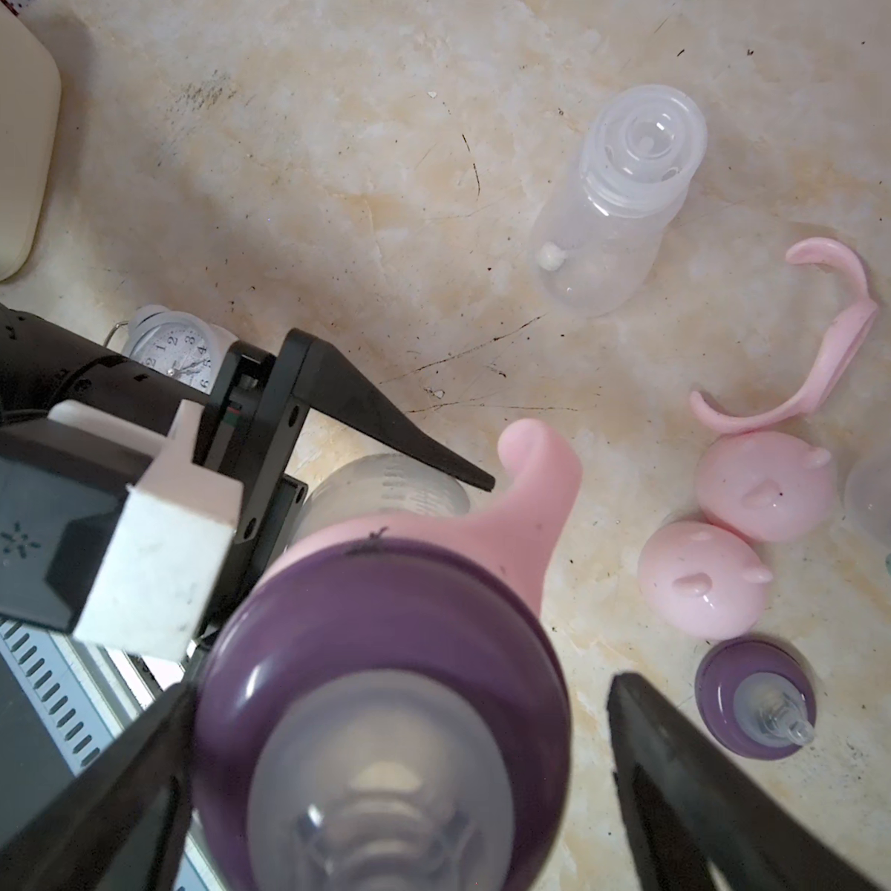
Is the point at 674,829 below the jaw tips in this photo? yes
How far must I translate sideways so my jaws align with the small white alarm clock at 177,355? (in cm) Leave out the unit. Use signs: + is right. -16.1
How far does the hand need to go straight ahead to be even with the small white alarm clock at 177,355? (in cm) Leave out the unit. 27.6
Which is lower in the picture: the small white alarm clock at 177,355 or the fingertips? the fingertips
